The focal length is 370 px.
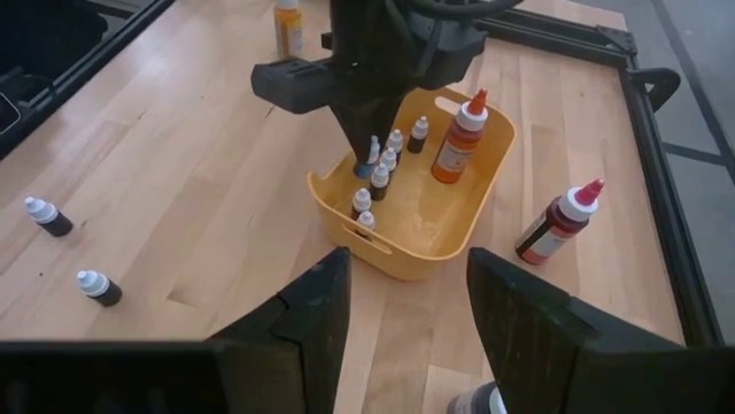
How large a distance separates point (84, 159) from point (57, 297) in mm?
156

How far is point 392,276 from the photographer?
14.22 inches

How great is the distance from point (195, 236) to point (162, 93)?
21.8 centimetres

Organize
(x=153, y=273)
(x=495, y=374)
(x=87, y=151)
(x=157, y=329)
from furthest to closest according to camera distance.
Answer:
(x=87, y=151), (x=153, y=273), (x=157, y=329), (x=495, y=374)

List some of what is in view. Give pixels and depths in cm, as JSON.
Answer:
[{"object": "maroon bottle", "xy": [556, 221], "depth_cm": 33.4}]

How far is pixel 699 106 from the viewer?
2077 millimetres

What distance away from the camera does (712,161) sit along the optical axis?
1.820 m

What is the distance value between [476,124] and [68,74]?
0.488 meters

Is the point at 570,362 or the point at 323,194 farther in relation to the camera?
the point at 323,194

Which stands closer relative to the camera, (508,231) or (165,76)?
(508,231)

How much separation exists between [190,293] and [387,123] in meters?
0.229

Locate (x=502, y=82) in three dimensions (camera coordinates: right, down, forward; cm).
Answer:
(20.4, -18.4, 55.7)

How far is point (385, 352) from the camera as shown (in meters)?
0.321

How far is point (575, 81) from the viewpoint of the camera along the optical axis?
1.903 feet

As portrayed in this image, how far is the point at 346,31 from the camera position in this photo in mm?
256

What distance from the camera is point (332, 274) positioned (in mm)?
86

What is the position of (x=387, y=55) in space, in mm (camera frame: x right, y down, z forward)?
(15, -100, 251)

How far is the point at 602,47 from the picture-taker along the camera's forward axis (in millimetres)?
611
